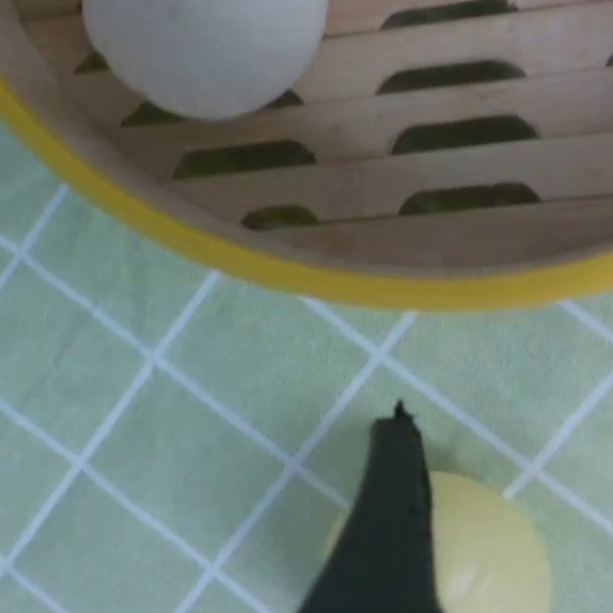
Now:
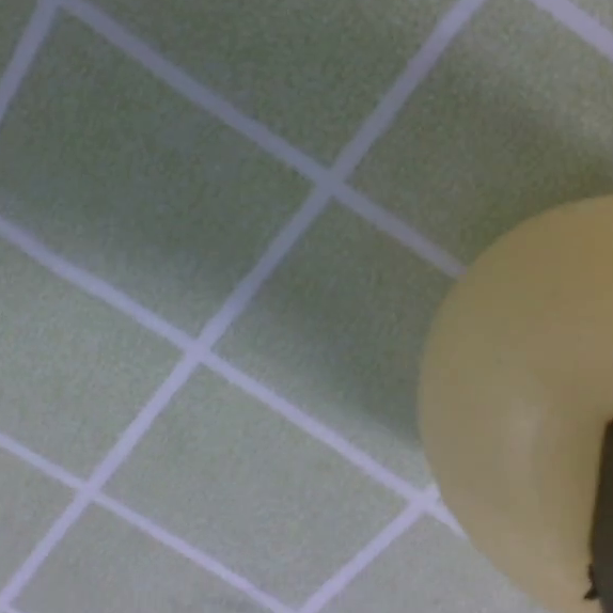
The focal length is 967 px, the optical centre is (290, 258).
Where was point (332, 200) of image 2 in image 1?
[294, 476]
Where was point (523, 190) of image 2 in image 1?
hidden
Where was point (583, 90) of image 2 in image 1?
[425, 420]
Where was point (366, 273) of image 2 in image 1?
[313, 521]
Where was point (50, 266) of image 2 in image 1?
[132, 511]
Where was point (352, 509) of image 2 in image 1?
out of view
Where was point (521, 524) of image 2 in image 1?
out of view
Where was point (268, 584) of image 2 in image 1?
out of view
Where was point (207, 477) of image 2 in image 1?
out of view
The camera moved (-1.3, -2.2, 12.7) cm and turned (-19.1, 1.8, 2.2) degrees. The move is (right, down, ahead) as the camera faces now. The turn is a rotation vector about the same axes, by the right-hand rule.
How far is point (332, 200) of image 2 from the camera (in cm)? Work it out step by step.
In image 1: (294, 476)
Lens distortion: small
Without the rotation = (294, 476) rotated by (19.1, -1.8, -2.2) degrees = (266, 150)
Shift in x = 266 - 332 = -66 px
Pixels from centre = 266 - 290 = -24 px
Depth = (focal length × move right - pixels from centre × move ahead) / shift = (967 × (-1.3) - (-24) × 12.7) / (-66) = (-1257.1 - (-304.8)) / (-66) = -952.3 / (-66) = 14.4 cm
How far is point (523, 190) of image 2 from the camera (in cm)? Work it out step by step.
In image 1: hidden, so can't triangulate
Estimated depth ≈ 14.5 cm
